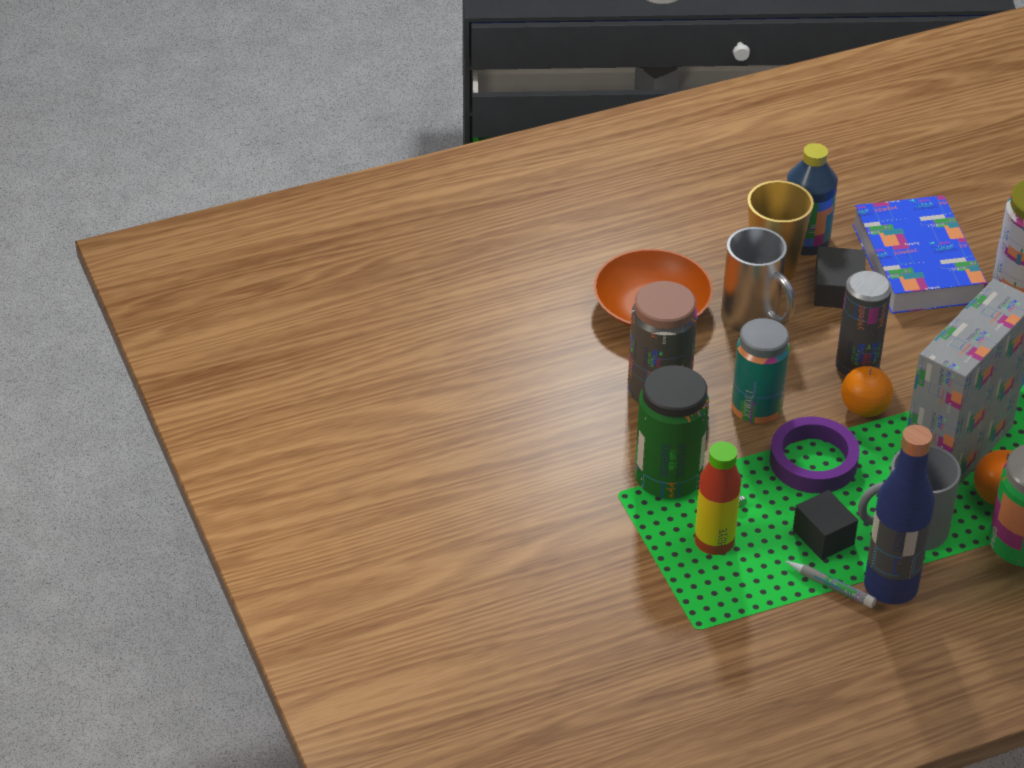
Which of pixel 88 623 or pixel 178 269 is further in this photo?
pixel 88 623

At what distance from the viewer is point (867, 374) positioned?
9.314 feet

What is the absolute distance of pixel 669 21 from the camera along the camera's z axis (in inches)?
156.27

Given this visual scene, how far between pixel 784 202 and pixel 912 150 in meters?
0.300

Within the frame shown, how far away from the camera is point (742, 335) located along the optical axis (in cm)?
279.1

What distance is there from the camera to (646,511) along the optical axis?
2.753 m

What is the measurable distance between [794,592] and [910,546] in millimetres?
148

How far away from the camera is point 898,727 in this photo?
2534mm

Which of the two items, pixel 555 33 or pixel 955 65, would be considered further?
pixel 555 33

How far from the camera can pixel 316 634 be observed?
103.08 inches

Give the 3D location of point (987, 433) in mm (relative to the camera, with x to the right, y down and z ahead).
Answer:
(544, 57, 2786)

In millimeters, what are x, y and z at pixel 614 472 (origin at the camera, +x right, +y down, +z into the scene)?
(118, 102, 2799)

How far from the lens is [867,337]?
286.1 centimetres

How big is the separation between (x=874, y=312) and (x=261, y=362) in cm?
73.1

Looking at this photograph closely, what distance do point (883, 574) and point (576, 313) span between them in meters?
0.569

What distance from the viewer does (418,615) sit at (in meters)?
2.639

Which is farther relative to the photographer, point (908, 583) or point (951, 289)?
point (951, 289)
